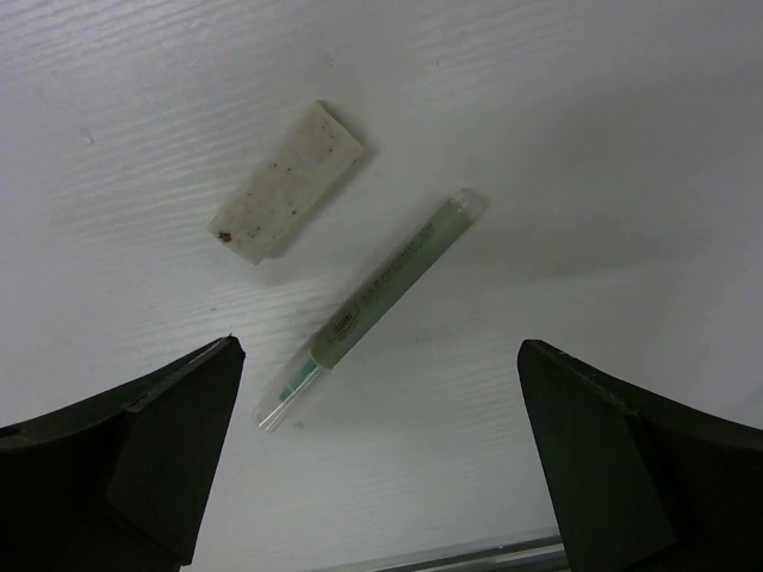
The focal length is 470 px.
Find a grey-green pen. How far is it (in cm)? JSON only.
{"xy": [385, 286], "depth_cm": 16.4}
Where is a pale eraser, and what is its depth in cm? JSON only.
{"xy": [318, 149], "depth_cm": 14.1}
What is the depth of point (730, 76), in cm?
14.3
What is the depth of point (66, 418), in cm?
8.3
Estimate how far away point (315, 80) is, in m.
0.141
